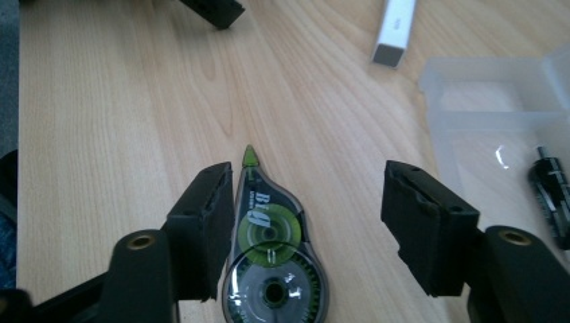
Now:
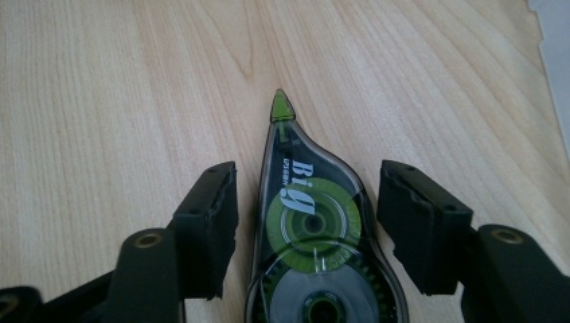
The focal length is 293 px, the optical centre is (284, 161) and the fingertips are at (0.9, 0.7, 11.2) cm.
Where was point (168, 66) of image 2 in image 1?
[172, 128]
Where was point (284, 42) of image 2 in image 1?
[254, 111]
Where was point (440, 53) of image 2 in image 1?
[361, 119]
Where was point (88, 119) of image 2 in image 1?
[113, 165]
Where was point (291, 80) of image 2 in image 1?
[258, 137]
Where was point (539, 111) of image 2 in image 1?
[425, 158]
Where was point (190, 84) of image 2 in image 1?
[187, 140]
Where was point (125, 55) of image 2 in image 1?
[142, 120]
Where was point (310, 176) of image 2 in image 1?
[267, 202]
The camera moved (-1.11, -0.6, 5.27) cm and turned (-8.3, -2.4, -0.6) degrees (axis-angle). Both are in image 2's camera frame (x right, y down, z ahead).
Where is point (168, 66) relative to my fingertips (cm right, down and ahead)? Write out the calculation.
Match in image 1: (172, 128)
Lens distortion: small
With the camera's turn undone = (172, 128) rotated by (8.3, 2.4, 0.6) degrees = (184, 84)
Shift in y = 84 - 66 = 18 px
Pixels from centre = 84 - 161 = -77 px
Depth = (focal length × move down - pixels from centre × move ahead) / shift = (293 × (-0.6) - (-77) × 5.27) / 18 = (-175.8 - (-405.79)) / 18 = 229.99 / 18 = 12.8 cm
Right of the camera = (x - centre x) × depth / focal length = (168 - 284) × 12.8 / 293 = -5.1 cm
Down from the camera = (y - centre y) × depth / focal length = (66 - 161) × 12.8 / 293 = -4.2 cm
From the fingertips = (right, down, depth) - fingertips = (-5.1, -4.2, 12.8) - (0.9, 0.7, 11.2) = (-6.0, -4.9, 1.6) cm
If I closed now, would that point be between the fingertips? no
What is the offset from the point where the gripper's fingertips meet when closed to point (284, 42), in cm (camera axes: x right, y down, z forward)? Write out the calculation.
Match in image 1: (254, 111)
Lens distortion: small
With the camera's turn undone = (254, 111) rotated by (8.3, 2.4, 0.6) degrees = (266, 66)
Shift in y = 66 - 42 = 24 px
Pixels from centre = 66 - 161 = -95 px
Depth = (focal length × move down - pixels from centre × move ahead) / shift = (293 × (-0.6) - (-95) × 5.27) / 24 = (-175.8 - (-500.65)) / 24 = 324.85 / 24 = 13.5 cm
Right of the camera = (x - centre x) × depth / focal length = (284 - 284) × 13.5 / 293 = 0.0 cm
Down from the camera = (y - centre y) × depth / focal length = (42 - 161) × 13.5 / 293 = -5.5 cm
From the fingertips = (right, down, depth) - fingertips = (0.0, -5.5, 13.5) - (0.9, 0.7, 11.2) = (-0.9, -6.2, 2.3) cm
If I closed now, would that point be between the fingertips? no
